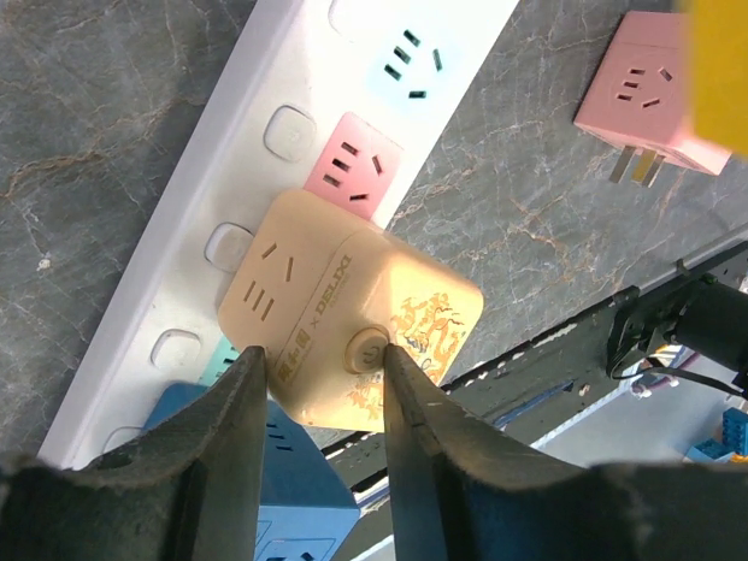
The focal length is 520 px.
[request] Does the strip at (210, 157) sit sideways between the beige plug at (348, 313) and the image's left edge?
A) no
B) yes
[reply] B
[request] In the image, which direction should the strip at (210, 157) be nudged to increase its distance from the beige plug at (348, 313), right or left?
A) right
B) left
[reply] B
